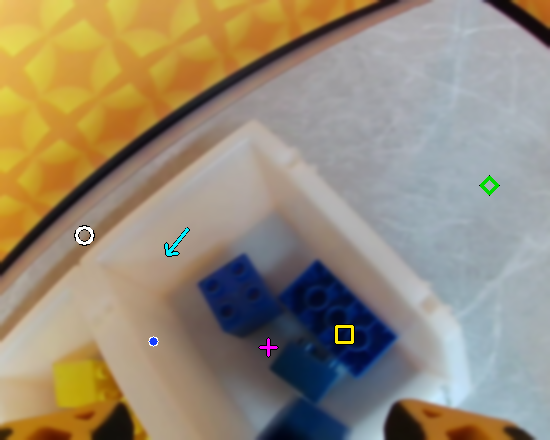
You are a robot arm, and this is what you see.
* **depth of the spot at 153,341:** 0.156 m.
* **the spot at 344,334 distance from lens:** 0.180 m.
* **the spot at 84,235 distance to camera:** 0.268 m.
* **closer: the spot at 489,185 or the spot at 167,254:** The spot at 167,254.
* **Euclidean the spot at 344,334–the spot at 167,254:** 0.107 m.
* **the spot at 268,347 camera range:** 0.204 m.
